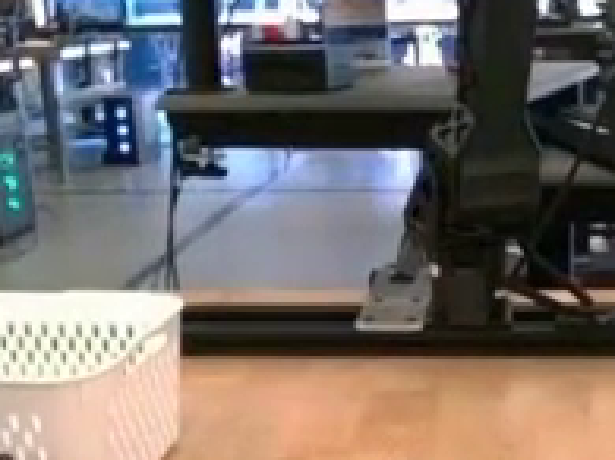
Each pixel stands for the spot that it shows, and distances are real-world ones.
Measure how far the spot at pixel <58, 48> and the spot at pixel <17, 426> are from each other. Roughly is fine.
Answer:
5.2 metres
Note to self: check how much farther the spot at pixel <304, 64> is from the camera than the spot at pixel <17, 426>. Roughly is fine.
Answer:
0.8 metres
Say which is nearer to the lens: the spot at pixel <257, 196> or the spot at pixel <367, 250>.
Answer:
the spot at pixel <367, 250>
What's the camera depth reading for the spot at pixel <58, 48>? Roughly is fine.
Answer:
5.5 metres
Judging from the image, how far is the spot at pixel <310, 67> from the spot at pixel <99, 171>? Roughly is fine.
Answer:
4.9 metres
